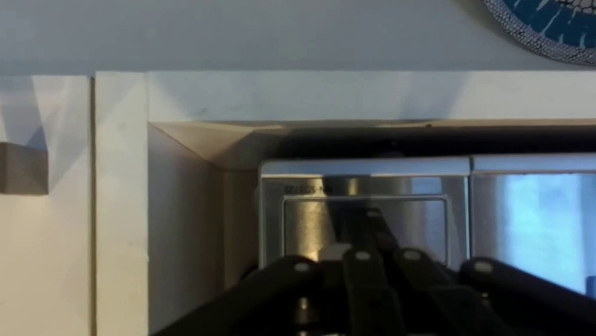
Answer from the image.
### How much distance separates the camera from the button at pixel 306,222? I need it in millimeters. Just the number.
173

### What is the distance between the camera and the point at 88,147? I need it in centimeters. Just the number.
16

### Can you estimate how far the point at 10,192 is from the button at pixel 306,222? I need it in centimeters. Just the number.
10

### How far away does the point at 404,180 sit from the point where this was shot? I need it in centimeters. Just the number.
18

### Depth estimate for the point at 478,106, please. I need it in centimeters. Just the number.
17

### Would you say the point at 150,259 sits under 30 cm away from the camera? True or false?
true

